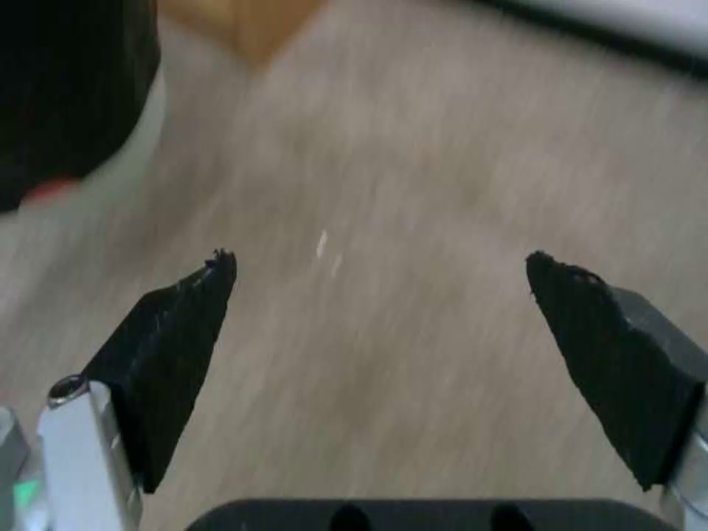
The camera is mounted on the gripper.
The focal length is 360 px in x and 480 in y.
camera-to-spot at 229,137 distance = 518 millimetres
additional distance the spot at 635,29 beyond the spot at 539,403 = 211 millimetres
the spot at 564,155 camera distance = 485 millimetres
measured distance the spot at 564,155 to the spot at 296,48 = 437 millimetres
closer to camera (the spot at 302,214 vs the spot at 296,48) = the spot at 302,214
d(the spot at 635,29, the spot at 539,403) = 504 millimetres
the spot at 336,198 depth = 462 millimetres
